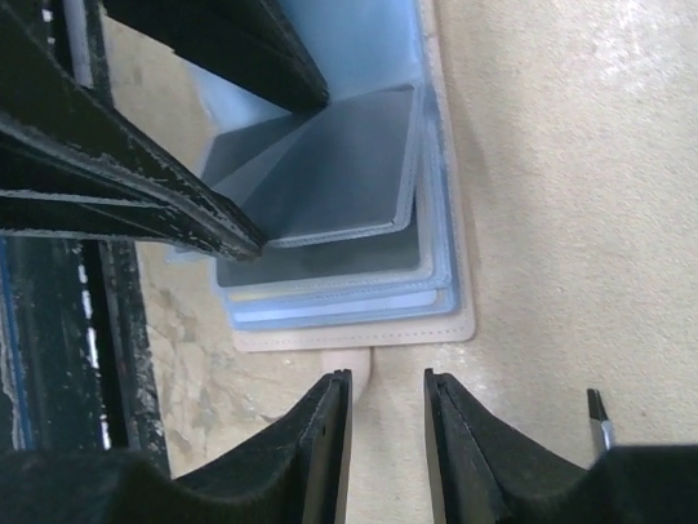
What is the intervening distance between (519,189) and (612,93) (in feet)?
0.127

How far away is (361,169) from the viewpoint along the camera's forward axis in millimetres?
173

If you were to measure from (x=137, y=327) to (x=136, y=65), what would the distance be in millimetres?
121

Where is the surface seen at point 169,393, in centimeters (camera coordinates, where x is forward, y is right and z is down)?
(26.2, -8.1, 6.0)

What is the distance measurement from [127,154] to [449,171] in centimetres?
10.1

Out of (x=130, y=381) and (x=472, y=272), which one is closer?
(x=472, y=272)

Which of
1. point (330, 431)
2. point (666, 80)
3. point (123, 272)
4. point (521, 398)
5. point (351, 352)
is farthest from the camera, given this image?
point (123, 272)

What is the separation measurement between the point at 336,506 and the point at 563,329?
95 mm

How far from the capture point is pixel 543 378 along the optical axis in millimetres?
174

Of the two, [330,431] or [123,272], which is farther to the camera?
[123,272]

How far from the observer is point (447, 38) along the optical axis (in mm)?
185

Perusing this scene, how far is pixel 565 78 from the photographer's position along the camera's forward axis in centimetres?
16.6

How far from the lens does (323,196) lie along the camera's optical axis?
0.174 meters

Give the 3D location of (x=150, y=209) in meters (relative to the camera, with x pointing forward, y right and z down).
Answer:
(0.161, -0.055, -0.015)

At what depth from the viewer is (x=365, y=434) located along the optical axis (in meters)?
0.209

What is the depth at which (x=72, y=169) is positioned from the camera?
0.144m

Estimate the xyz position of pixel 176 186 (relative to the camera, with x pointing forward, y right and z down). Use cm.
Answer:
(14.3, -4.2, -1.9)

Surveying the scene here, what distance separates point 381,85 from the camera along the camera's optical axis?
0.193 m

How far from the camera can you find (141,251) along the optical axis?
0.267 metres

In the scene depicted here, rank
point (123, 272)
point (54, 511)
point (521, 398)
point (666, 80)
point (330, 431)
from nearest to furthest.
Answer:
1. point (54, 511)
2. point (330, 431)
3. point (666, 80)
4. point (521, 398)
5. point (123, 272)

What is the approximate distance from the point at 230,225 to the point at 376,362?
7.8 cm

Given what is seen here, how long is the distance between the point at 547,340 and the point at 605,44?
91 mm

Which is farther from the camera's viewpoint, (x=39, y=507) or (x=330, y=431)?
(x=330, y=431)
